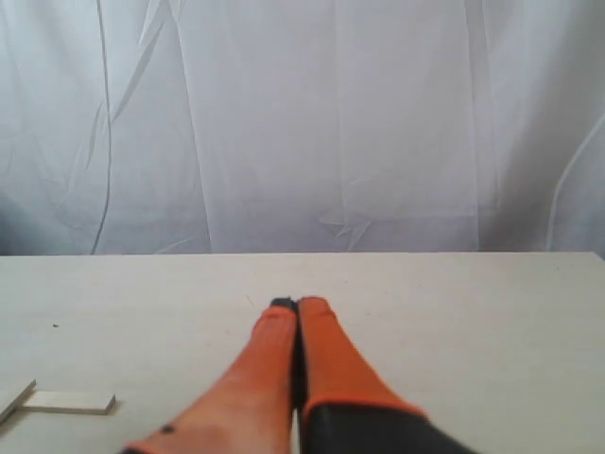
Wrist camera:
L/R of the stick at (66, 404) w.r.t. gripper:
Left
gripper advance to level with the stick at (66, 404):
24.7 cm
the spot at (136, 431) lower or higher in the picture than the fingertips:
Lower
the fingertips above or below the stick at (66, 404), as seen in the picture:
Above
